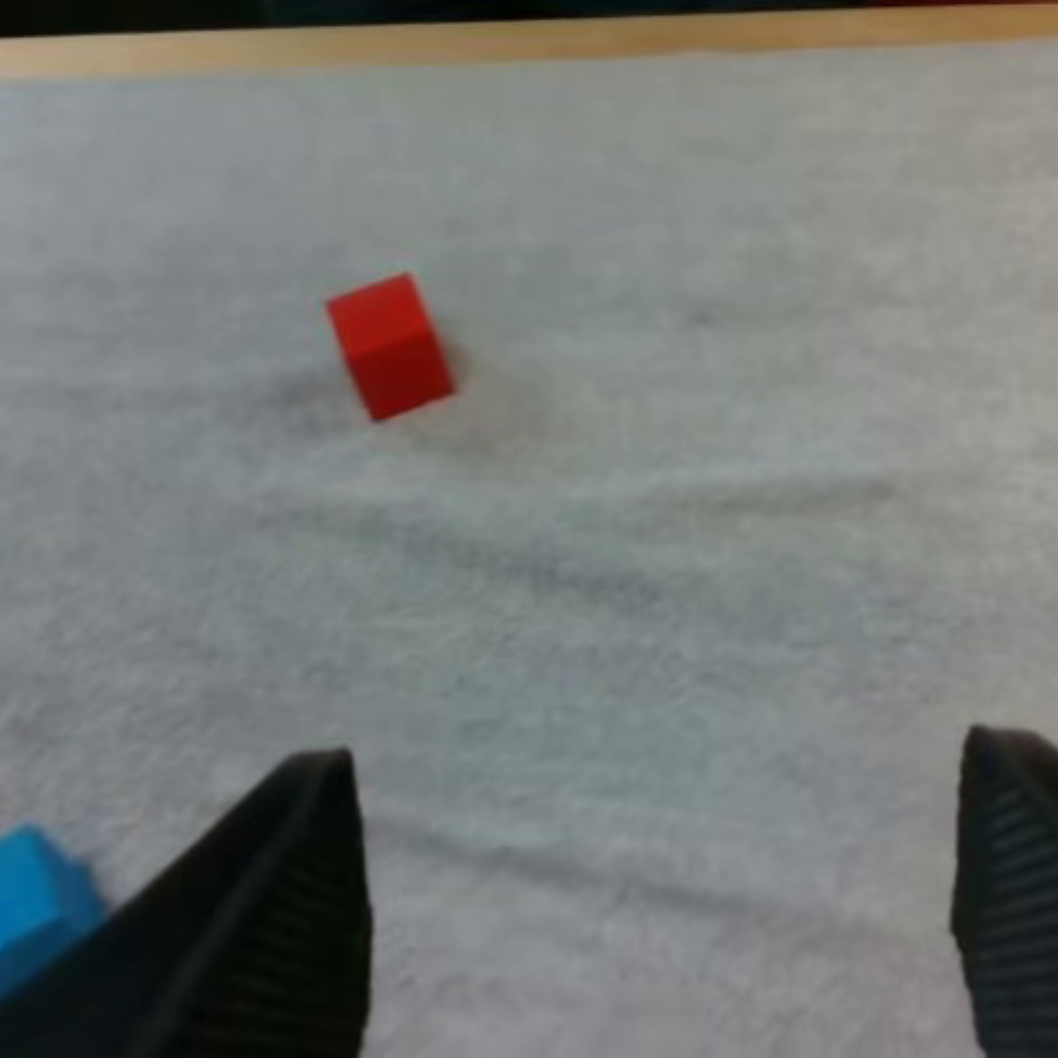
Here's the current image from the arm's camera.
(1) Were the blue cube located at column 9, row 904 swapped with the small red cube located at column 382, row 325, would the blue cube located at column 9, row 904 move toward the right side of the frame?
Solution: yes
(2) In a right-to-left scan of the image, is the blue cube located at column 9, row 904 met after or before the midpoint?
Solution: after
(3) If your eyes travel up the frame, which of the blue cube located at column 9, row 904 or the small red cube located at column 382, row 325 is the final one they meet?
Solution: the small red cube
